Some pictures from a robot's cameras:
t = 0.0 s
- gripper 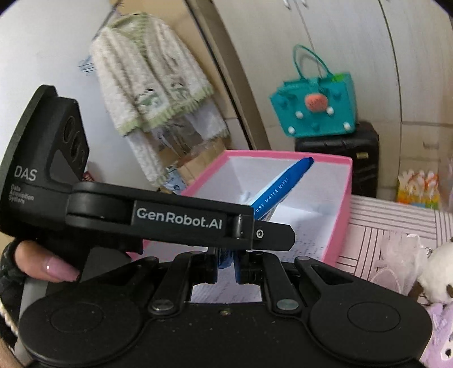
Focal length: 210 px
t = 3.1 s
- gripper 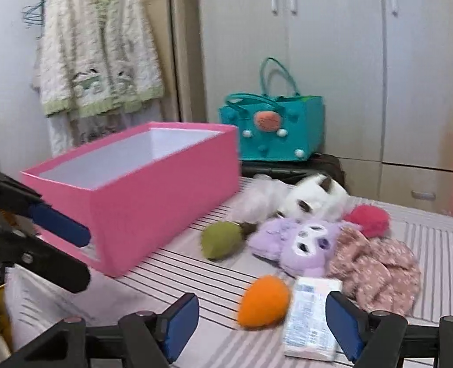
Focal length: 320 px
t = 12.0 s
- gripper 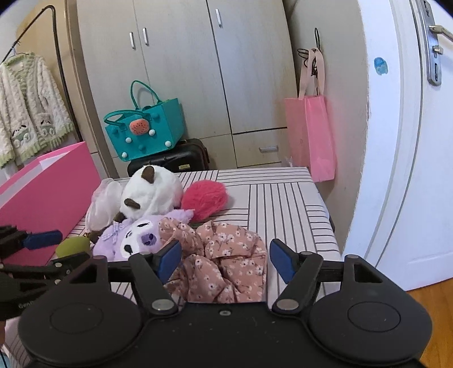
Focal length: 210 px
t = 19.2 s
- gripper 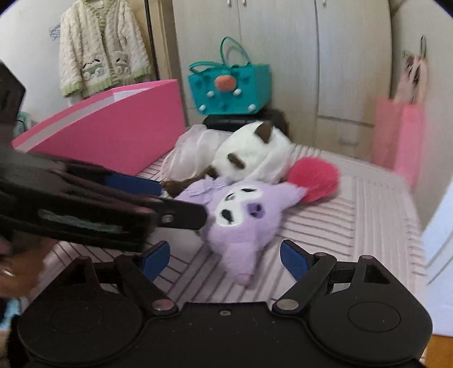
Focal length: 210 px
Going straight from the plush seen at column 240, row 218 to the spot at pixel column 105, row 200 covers 101 mm.
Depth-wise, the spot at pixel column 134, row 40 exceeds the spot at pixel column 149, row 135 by 610 mm.
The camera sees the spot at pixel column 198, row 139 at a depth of 239 mm.
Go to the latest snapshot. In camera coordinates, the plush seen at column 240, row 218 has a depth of 161 mm.
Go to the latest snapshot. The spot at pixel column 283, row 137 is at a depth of 212 mm.
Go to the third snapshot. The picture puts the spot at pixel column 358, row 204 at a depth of 450 mm.
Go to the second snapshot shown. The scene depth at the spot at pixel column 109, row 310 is 301 mm.
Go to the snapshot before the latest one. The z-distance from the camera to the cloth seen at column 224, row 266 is 162 mm.
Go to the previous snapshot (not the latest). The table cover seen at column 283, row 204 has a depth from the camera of 263 mm.
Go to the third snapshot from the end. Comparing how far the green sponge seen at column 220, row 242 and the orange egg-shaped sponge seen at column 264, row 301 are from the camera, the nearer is the orange egg-shaped sponge.
